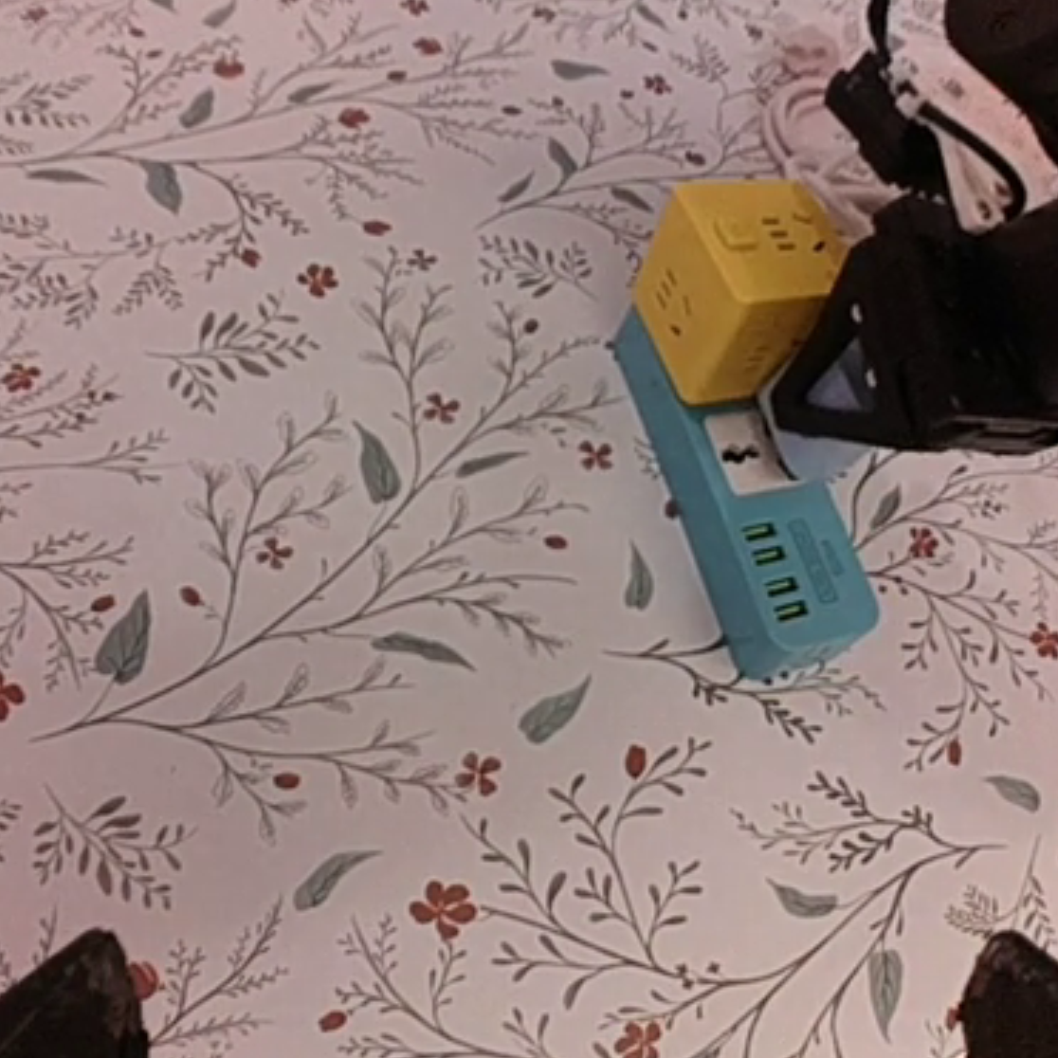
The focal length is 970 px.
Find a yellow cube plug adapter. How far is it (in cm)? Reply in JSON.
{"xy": [735, 282], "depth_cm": 31.5}
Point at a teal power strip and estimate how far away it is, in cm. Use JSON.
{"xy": [777, 553], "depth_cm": 33.6}
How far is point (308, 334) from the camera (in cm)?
37.4
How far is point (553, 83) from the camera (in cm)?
48.1
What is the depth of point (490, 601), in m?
0.339
